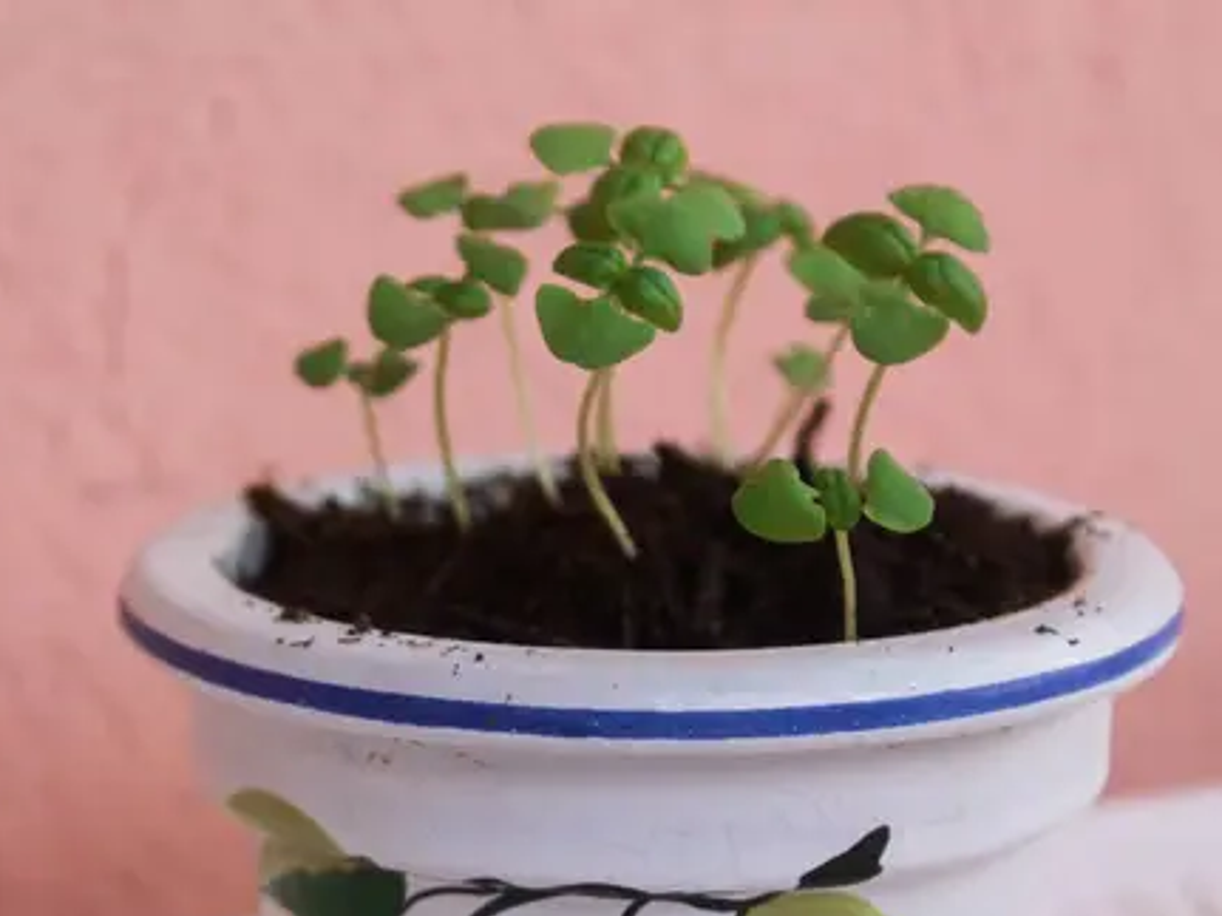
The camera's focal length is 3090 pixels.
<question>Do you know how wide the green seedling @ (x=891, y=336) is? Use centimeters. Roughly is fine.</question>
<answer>2 cm</answer>
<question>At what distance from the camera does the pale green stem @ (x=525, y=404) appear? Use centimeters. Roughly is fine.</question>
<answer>36 cm</answer>
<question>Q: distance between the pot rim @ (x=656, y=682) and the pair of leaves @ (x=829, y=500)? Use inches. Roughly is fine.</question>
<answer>1 in</answer>
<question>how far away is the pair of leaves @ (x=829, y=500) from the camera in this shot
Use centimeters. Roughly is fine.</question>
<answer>29 cm</answer>
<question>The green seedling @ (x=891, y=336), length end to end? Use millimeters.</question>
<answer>43 mm</answer>
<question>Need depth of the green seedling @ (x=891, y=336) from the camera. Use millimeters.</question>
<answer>291 mm</answer>
